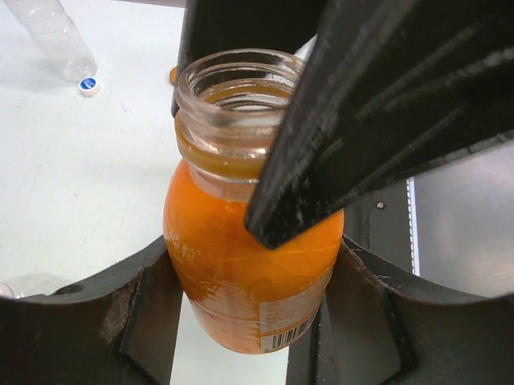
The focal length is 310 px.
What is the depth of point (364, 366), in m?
0.090
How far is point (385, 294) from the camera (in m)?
0.075
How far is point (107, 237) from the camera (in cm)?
42.2
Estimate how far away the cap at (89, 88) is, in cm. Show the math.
Real size ≈ 3.3 cm
Edges: (83, 79), (94, 95)
Size in the image = √((94 − 83)² + (95 − 79)²) = 19 px
Distance from the camera = focal length × real size ÷ size in the image = 310 × 3.3 ÷ 19 = 53.8 cm
